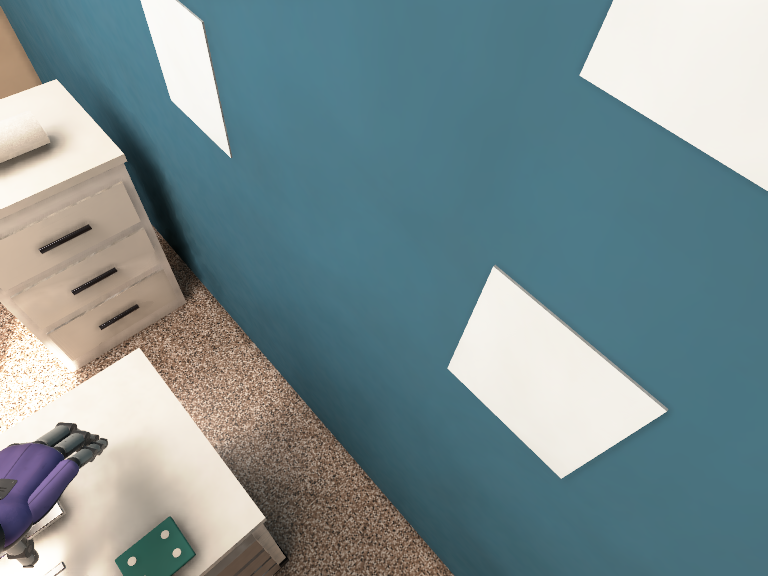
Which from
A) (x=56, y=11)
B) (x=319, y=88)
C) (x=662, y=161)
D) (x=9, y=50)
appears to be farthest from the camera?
(x=9, y=50)

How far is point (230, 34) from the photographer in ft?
2.85

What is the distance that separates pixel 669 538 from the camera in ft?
2.35

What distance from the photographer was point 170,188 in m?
1.82

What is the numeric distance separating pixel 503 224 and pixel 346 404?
1.14 metres

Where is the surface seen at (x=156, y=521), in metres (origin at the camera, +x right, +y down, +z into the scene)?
(-0.468, 0.480, 1.056)

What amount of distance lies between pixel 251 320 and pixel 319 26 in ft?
4.87

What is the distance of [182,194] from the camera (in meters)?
1.73

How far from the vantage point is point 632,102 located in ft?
1.37

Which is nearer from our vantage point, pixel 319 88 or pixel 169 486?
pixel 319 88

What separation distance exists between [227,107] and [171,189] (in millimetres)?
879

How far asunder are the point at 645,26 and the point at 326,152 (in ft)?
1.80

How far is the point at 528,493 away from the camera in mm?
982

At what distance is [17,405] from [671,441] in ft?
7.45

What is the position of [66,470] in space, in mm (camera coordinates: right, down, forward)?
(-527, 303, 854)

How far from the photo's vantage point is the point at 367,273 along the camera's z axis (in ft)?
3.22

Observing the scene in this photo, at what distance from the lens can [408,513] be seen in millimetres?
1815

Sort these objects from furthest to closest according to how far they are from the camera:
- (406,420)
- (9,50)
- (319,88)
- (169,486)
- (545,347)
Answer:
(9,50)
(406,420)
(169,486)
(319,88)
(545,347)

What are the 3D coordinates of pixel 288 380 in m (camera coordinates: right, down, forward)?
(-0.393, 0.381, 2.118)

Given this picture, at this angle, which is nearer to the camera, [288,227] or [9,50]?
[288,227]

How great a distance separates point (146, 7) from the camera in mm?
1068

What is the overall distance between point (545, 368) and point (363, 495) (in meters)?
1.43

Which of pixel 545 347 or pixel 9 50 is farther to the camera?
pixel 9 50
